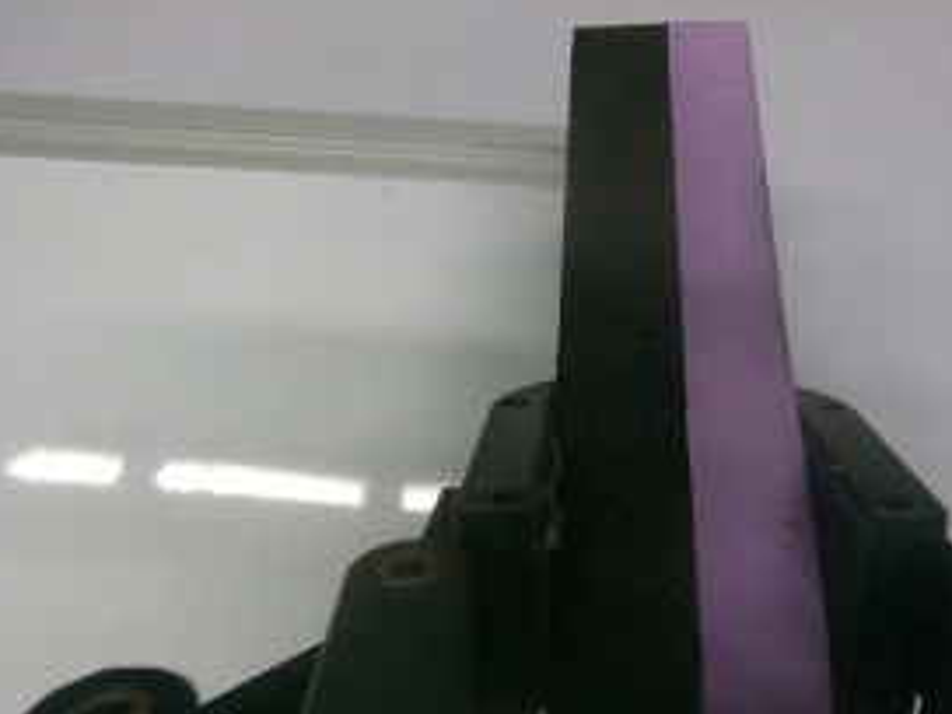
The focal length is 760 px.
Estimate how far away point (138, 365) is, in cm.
14.3
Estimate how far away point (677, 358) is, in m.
0.091
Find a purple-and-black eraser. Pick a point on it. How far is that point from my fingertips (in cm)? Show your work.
Where the fingertips would meet: pixel (650, 453), depth ~ 11.2 cm
Purple-and-black eraser: pixel (687, 593), depth ~ 7.9 cm
Forward = object depth - fingertip depth = 7.9 - 11.2 = -3.3 cm
Right of the fingertips ~ 0.1 cm
Down from the fingertips ~ 1.3 cm
Total distance = sqrt(forward**2 + right**2 + down**2) = sqrt((-3.3)**2 + 0.1**2 + 1.3**2) = 3.5 cm
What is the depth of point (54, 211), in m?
0.158
